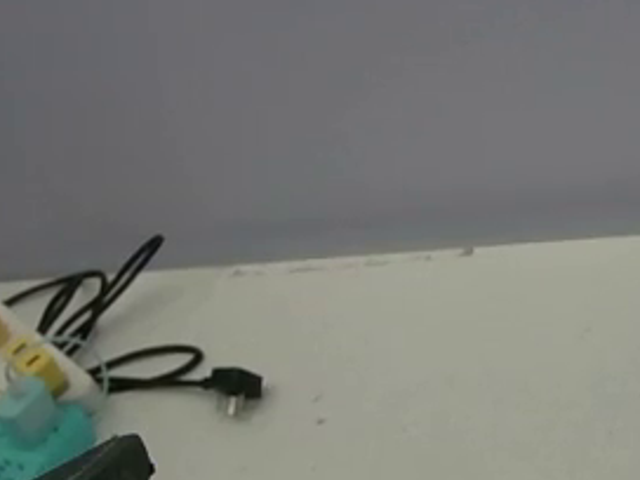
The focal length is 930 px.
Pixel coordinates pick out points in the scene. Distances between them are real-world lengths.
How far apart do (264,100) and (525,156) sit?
0.233m

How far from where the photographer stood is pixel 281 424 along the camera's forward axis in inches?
28.68

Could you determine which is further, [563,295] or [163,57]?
[163,57]

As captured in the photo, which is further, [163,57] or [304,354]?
[163,57]

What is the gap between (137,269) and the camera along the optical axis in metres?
0.886

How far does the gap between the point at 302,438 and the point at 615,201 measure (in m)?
0.343

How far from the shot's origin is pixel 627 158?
77.0 cm

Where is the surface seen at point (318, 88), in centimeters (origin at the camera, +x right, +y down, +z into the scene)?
(0.1, -12.7, 81.4)

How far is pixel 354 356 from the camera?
767mm

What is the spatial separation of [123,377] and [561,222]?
0.411 m

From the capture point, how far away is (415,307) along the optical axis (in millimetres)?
790

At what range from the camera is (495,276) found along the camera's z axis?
78.8 centimetres

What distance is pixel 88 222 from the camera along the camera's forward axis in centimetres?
100.0

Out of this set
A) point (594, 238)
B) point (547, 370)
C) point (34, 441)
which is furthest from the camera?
point (594, 238)

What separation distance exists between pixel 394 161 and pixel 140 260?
0.252m

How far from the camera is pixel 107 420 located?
0.802 m

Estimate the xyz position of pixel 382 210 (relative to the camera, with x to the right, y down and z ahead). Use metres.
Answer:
(0.060, -0.026, 0.877)

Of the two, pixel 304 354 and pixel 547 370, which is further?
pixel 304 354

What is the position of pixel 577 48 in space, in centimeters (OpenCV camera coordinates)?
(20.1, -14.8, 72.2)

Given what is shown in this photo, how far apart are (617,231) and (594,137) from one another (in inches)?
3.37

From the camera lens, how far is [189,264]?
3.169 ft

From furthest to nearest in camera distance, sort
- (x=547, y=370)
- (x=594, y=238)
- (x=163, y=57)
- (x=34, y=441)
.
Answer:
(x=163, y=57), (x=594, y=238), (x=34, y=441), (x=547, y=370)

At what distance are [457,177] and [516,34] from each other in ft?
0.486
